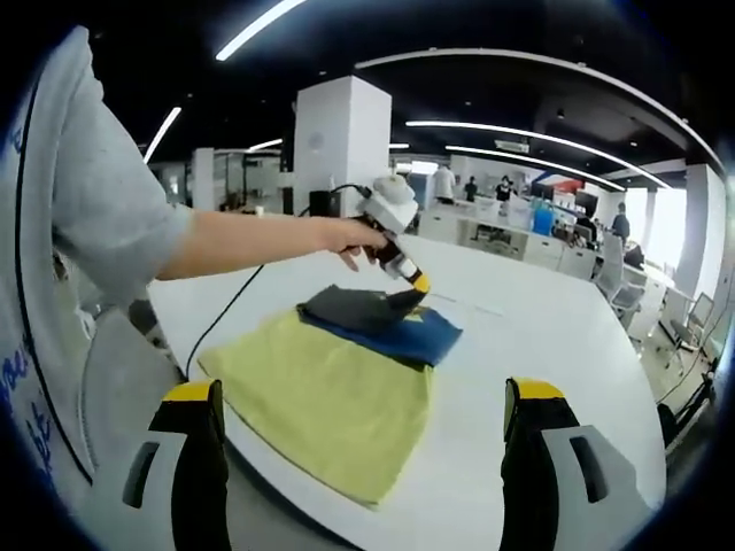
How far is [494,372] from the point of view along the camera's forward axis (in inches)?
14.11

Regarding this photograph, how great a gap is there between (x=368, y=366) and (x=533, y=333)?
0.398 meters

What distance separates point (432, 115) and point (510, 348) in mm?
5113

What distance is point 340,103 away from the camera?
2.591 m

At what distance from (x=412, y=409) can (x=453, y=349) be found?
0.170 metres

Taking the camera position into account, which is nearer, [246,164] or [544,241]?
[544,241]

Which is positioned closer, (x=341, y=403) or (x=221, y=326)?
(x=341, y=403)

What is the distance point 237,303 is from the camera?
1.781 feet

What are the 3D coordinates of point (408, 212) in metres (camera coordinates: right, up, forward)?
(0.065, 0.093, 0.339)

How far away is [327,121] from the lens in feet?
9.097

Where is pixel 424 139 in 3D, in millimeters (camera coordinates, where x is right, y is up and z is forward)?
(1627, 3678, 5622)

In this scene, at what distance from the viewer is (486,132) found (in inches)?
180.60

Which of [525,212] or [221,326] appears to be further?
[525,212]

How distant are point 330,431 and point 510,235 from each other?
5100mm

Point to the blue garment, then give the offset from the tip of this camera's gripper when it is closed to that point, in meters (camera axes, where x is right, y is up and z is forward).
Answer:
(392, 327), offset (0.046, -0.047, 0.351)

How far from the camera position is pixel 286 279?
0.690 m

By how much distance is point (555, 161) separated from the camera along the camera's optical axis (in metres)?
4.417

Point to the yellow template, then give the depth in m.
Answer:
(327, 402), 0.305 m

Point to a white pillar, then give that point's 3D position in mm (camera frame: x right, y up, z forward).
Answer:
(340, 133), at (-297, 1858, 2757)

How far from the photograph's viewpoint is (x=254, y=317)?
495mm
